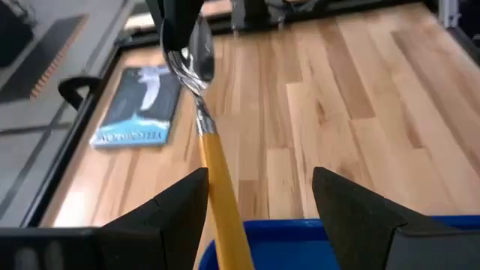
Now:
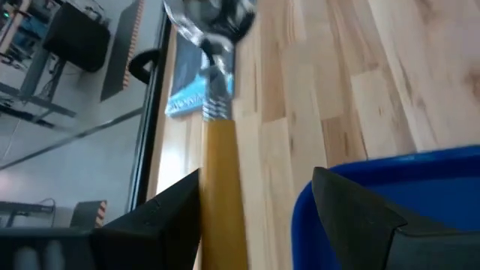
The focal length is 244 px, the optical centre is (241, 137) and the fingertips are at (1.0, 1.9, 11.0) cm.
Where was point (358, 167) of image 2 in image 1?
[260, 225]
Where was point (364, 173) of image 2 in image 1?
[263, 231]
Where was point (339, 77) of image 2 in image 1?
[258, 148]
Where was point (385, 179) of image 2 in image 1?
[279, 237]
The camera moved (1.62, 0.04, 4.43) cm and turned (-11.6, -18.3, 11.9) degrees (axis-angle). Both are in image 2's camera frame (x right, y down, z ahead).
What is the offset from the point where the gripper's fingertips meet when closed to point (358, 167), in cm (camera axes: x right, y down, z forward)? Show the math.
Same point in image 1: (260, 225)
Lens distortion: small
Without the rotation = (260, 225) rotated by (11.6, 18.3, -11.9) degrees = (354, 163)
Parallax in x = 354 - 358 = -4 px, too small to triangulate
Depth by eye ≈ 24.6 cm
Right of the camera = (x - centre x) × depth / focal length = (358 - 241) × 24.6 / 244 = 11.8 cm
Down from the camera = (y - centre y) × depth / focal length = (167 - 137) × 24.6 / 244 = 3.0 cm
From the fingertips = (right, down, depth) - fingertips = (11.8, 3.0, 24.6) - (1.0, 1.9, 11.0) = (10.8, 1.1, 13.6) cm
Between the fingers? no
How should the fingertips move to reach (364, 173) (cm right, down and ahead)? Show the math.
Same point in image 1: (263, 231)
Lens distortion: small
Without the rotation = (263, 231) rotated by (11.6, 18.3, -11.9) degrees = (358, 169)
Parallax in x = 358 - 364 = -6 px, too small to triangulate
Depth by eye ≈ 24.5 cm
Right of the camera ≈ 12.5 cm
Down from the camera ≈ 3.7 cm
From the fingertips = (right, down, depth) - fingertips = (12.5, 3.7, 24.5) - (1.0, 1.9, 11.0) = (11.5, 1.8, 13.5) cm
Between the fingers? no
